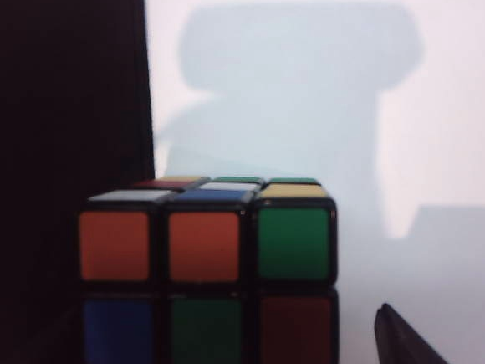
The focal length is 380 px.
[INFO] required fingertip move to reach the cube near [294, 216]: 14 millimetres right; 30 millimetres up; 3 millimetres forward.
